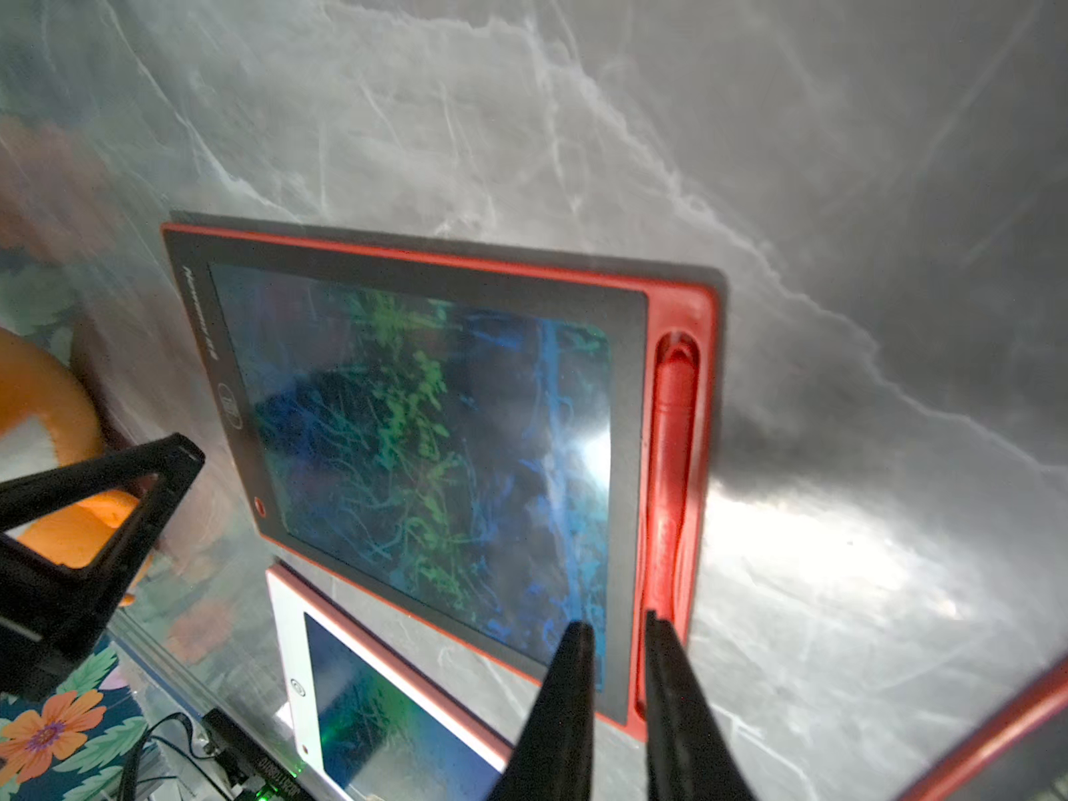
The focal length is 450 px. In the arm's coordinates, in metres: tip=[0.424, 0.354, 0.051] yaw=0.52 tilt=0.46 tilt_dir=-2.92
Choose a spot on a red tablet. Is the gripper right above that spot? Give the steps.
Red tablet: at (467, 407)
Going straight down, the gripper lands at: (645, 557)
Error right in the picture ≈ -0.056 m
Error up in the picture ≈ 0.032 m
Picture right, in the arm's axes = (cos(yaw), sin(yaw)) = (cos(0.52), sin(0.52)) = (0.868, 0.497)
Picture up, in the arm's axes = (-sin(yaw), cos(yaw)) = (-0.497, 0.868)
Move = error right * picture right + error up * picture up = -0.056 * (0.868, 0.497) + 0.032 * (-0.497, 0.868) = (-0.065, 0.000) m
Goal = tip + move = (0.424, 0.354) + (-0.065, 0.000) = (0.359, 0.354) m
Distance to move = sqrt((-0.065)^2 + 0.000^2) = 0.065 m
Lined up (within 0.02 m)? 0.065 >= 0.02, so no
